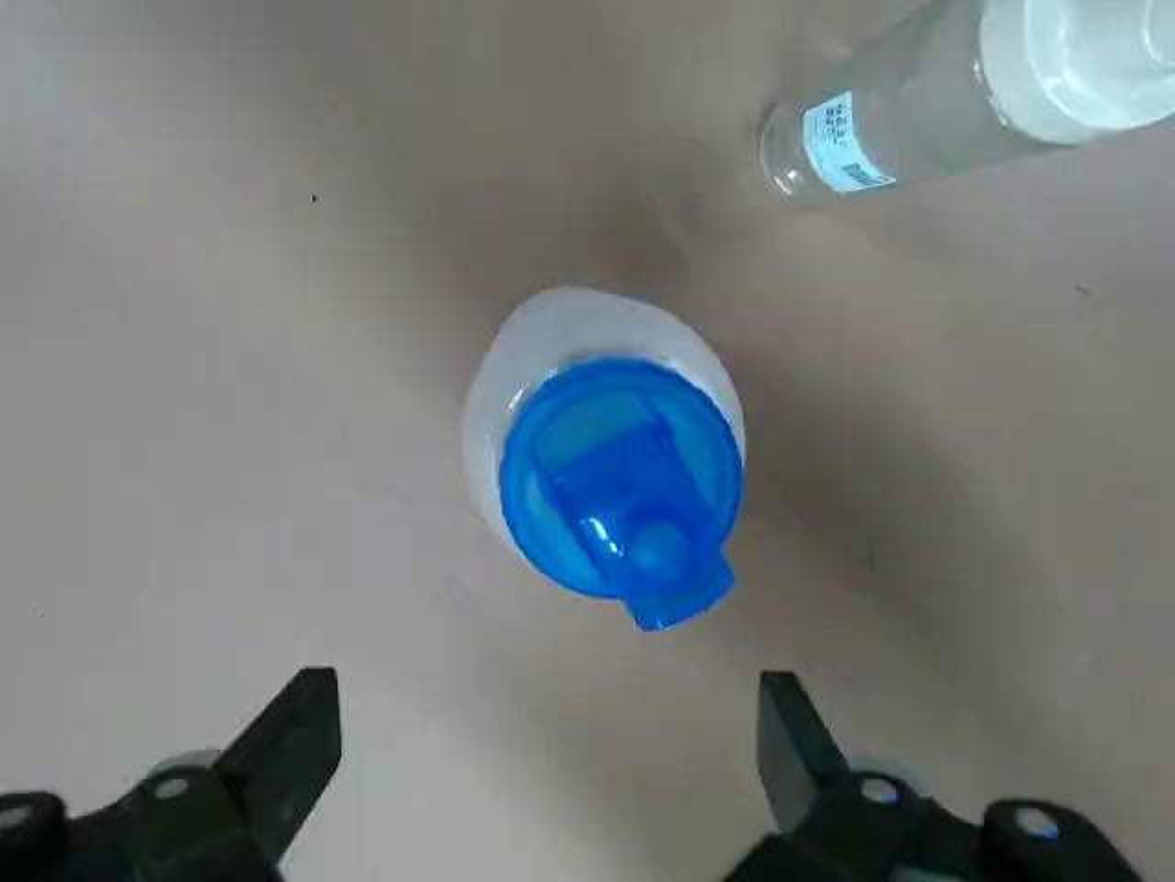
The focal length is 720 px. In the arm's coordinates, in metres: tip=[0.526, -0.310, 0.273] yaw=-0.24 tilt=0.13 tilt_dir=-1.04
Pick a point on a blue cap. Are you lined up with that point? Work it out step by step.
Blue cap: at (621, 463)
Spot straight below the gripper: (543, 437)
Gap right in the image ≈ 0.018 m
Gap up in the image ≈ 0.043 m, after correcting for the viewing angle (in raw pixels, the point is below the landing spot)
Image right, in the arm's axes = (cos(yaw), sin(yaw)) = (cos(-0.24), sin(-0.24)) = (0.971, -0.238)
Image up, in the arm's axes = (-sin(yaw), cos(yaw)) = (0.238, 0.971)
Move = gap right × image right + gap up × image up = 0.018 × (0.971, -0.238) + 0.043 × (0.238, 0.971) = (0.028, 0.037) m
New position = tip + move = (0.526, -0.310) + (0.028, 0.037) = (0.554, -0.273) m
Length of the move = √(0.028² + 0.037²) = 0.046 m
Lined up (within 0.02 m)? 0.046 ≥ 0.02, so no
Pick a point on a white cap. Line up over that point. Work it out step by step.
White cap: at (1078, 72)
Spot straight below the gripper: (543, 437)
Gap right in the image ≈ 0.137 m
Gap up in the image ≈ 0.137 m
Image right, in the arm's axes = (cos(yaw), sin(yaw)) = (cos(-0.24), sin(-0.24)) = (0.971, -0.238)
Image up, in the arm's axes = (-sin(yaw), cos(yaw)) = (0.238, 0.971)
Move = gap right × image right + gap up × image up = 0.137 × (0.971, -0.238) + 0.137 × (0.238, 0.971) = (0.166, 0.100) m
New position = tip + move = (0.526, -0.310) + (0.166, 0.100) = (0.692, -0.210) m
Length of the move = √(0.166² + 0.100²) = 0.194 m
Lined up before moving (within 0.02 m)? 0.194 ≥ 0.02, so no
